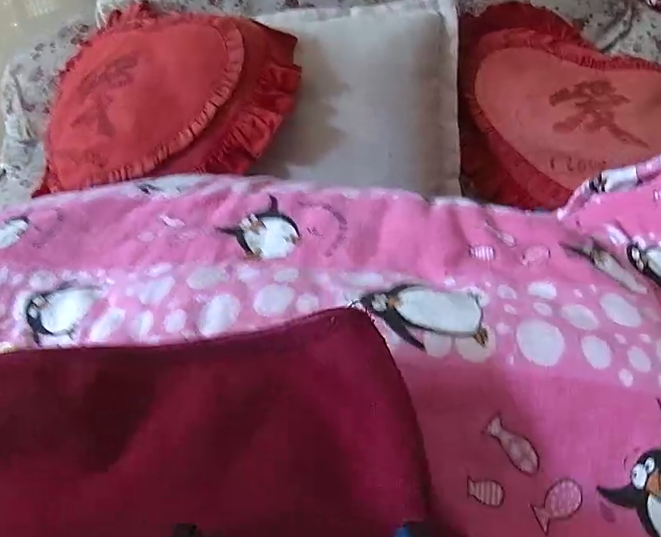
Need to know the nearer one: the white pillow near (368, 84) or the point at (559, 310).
The point at (559, 310)
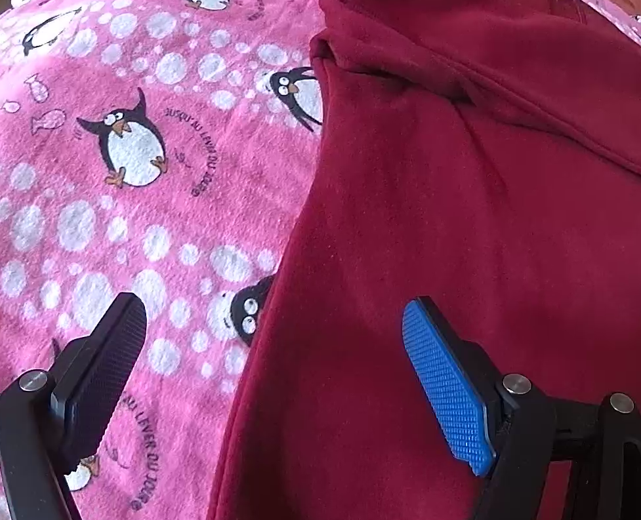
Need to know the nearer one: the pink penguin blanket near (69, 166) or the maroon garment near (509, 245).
The pink penguin blanket
